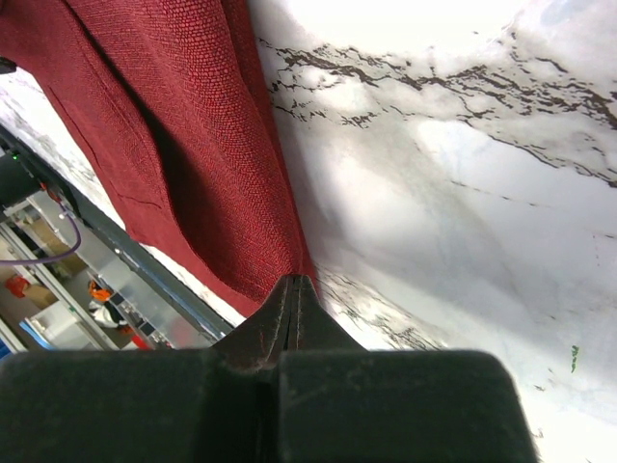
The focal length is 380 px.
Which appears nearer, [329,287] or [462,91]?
[462,91]

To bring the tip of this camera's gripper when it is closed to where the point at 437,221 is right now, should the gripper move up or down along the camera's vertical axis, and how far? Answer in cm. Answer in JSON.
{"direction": "up", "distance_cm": 2.3}

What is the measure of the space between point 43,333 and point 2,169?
1.924m

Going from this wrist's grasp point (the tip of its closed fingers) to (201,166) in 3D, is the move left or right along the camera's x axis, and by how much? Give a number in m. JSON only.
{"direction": "left", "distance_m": 0.043}

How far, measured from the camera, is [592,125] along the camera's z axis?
72mm

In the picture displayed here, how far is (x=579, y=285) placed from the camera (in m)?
0.096

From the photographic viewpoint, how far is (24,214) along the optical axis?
2.334 metres

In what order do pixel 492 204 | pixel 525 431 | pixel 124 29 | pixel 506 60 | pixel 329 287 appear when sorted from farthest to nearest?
1. pixel 329 287
2. pixel 124 29
3. pixel 492 204
4. pixel 506 60
5. pixel 525 431

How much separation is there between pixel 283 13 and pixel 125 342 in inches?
91.62

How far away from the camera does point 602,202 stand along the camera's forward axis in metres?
0.080

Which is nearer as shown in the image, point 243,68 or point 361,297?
point 243,68

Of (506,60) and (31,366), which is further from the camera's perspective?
(506,60)

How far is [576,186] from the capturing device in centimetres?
8.1

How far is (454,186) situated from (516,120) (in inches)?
0.98

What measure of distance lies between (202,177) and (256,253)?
4.4cm

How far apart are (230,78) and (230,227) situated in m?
0.080

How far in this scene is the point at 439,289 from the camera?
5.25 inches

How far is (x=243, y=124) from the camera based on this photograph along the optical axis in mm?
123

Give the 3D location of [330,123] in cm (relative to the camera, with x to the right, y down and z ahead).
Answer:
(0.6, -3.4, 11.7)

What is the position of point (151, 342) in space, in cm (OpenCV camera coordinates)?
(-40.4, 27.7, 95.3)

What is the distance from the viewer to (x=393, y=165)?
0.111 m

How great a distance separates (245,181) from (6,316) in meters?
2.671

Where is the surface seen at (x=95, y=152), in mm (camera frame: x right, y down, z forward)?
(-161, -60, 281)

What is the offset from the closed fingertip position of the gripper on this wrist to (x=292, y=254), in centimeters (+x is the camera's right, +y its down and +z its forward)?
(-0.2, -1.1, 0.8)

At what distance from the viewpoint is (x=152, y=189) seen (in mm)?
230

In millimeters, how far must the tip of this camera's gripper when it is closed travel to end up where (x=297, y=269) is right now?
14

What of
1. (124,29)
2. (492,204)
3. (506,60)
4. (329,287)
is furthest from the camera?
(329,287)
